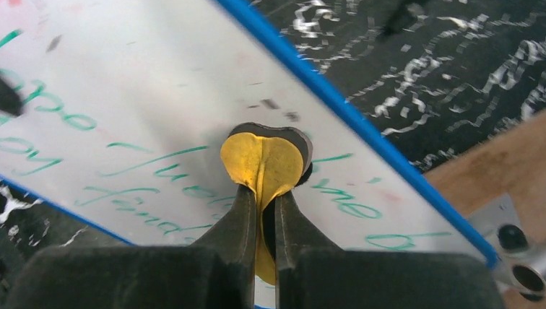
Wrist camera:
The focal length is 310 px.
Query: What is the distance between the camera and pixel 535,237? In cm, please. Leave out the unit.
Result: 36.6
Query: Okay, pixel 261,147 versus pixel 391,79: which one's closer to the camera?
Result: pixel 261,147
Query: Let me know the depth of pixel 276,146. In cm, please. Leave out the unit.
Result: 12.1
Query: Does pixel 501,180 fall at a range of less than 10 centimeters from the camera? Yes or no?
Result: No
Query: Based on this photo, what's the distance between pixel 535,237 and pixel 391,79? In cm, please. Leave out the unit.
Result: 25.6
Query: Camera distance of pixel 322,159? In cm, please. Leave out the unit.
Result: 14.8
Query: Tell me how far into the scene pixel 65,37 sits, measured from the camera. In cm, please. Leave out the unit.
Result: 12.1
